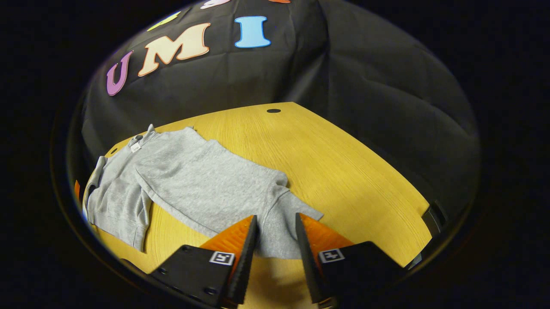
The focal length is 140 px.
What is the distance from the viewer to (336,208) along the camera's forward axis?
0.166m

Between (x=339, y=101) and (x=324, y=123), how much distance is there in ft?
1.280

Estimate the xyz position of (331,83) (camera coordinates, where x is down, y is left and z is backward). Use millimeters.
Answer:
(-501, -331, -659)

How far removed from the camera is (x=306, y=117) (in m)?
0.479

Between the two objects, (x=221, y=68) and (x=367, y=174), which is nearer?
(x=367, y=174)

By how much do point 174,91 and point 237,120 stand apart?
0.404 metres

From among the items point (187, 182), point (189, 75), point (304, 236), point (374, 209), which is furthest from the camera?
point (189, 75)

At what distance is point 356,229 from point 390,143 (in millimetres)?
576

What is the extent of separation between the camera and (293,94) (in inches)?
27.25

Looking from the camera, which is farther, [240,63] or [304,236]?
[240,63]

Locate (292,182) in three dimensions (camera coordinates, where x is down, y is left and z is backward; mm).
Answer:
(43, -28, -214)

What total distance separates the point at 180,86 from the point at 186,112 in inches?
6.44

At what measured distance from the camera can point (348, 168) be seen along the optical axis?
0.781 feet

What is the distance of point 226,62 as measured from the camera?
18.02 inches

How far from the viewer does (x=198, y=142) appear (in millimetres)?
320

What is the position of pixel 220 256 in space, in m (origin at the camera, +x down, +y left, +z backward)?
(0.070, 0.035, -0.060)

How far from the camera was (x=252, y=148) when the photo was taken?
299mm

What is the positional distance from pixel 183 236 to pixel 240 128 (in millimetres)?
357

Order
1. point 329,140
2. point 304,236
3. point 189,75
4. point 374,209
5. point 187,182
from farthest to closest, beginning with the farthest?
point 189,75 > point 329,140 > point 187,182 > point 374,209 > point 304,236

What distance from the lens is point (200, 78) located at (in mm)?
465

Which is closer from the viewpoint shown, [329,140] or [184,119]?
[329,140]

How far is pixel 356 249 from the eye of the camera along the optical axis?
0.186 feet

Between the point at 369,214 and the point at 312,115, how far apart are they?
454mm
